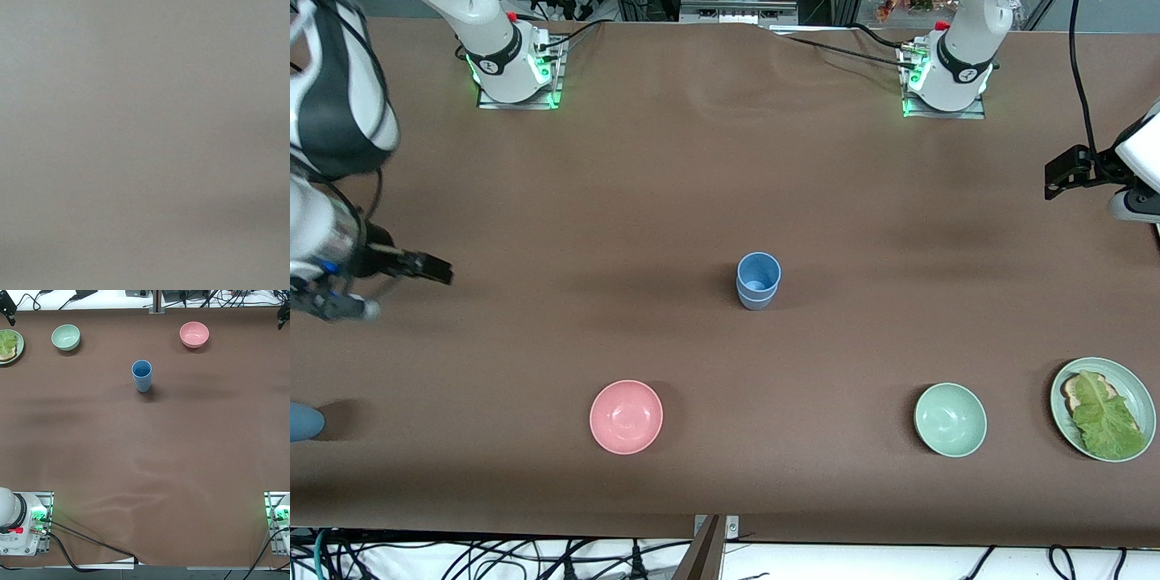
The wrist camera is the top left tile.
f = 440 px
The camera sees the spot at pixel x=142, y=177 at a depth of 43.9 centimetres.
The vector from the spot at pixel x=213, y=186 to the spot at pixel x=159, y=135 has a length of 7.5 centimetres.
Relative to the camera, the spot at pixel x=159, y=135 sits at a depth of 43.0 centimetres.
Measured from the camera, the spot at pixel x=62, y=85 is 42.6 centimetres away.
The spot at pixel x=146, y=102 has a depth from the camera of 42.5 centimetres.
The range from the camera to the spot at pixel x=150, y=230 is 44.9 centimetres.
